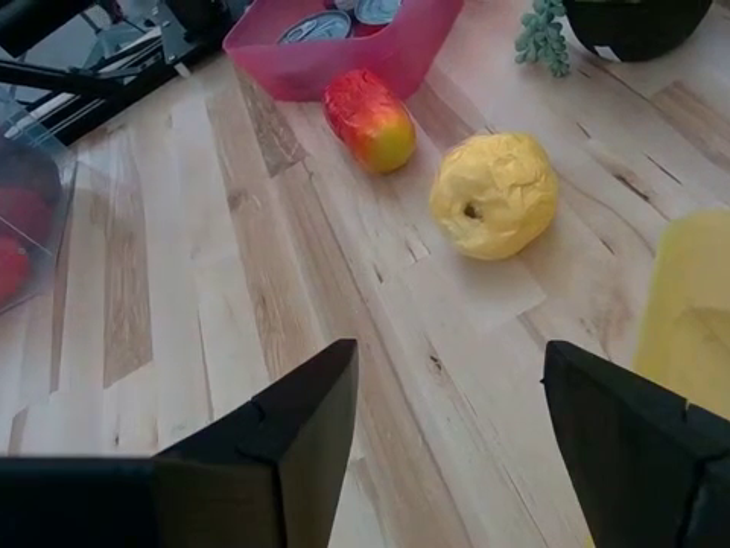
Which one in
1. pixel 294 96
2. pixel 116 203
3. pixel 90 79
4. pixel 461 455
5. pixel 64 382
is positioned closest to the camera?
pixel 461 455

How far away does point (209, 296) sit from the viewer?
392 millimetres

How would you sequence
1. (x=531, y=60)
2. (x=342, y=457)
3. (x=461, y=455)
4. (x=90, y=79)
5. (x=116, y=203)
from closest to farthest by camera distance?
(x=342, y=457) < (x=461, y=455) < (x=531, y=60) < (x=116, y=203) < (x=90, y=79)

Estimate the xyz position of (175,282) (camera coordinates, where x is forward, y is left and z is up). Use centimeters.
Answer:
(41.9, 15.4, -0.7)

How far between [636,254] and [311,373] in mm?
238

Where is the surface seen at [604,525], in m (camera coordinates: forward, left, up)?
(0.078, -0.040, -0.042)

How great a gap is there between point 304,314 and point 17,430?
0.833 feet

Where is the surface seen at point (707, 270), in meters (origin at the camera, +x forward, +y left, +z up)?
(0.209, -0.154, 0.002)

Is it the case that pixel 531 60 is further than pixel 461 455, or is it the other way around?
pixel 531 60

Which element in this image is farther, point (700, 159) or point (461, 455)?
point (700, 159)

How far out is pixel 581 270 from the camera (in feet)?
0.89

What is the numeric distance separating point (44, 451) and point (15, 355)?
0.401 feet

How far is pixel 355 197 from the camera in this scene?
0.38 meters

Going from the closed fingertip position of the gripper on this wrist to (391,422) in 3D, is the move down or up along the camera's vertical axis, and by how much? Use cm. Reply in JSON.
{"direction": "down", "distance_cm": 6.3}

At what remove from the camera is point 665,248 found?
0.20 meters

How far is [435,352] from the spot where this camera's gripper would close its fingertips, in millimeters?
180

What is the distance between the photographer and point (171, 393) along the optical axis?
35.5 cm

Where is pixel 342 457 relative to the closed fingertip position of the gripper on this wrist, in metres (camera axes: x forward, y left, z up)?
(-0.014, 0.024, -0.015)

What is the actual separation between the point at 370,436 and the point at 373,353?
0.05 meters

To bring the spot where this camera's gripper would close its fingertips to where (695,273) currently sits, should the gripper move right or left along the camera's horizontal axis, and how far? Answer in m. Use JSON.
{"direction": "right", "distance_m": 0.131}

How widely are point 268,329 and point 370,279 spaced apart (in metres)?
0.08

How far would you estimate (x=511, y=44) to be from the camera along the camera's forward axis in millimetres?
400

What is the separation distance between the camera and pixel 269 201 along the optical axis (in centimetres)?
42.3

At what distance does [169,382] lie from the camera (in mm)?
361

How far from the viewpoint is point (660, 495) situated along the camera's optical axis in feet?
0.20

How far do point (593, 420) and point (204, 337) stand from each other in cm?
33.0

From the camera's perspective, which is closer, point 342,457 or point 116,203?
point 342,457
